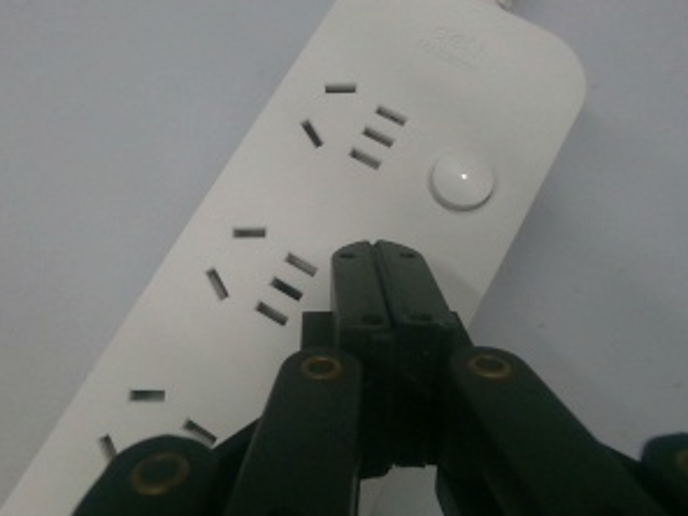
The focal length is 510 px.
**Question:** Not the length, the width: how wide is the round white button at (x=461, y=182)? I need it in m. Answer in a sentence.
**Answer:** My estimate is 0.014 metres.

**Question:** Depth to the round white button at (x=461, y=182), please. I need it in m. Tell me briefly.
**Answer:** Estimated at 0.114 metres.

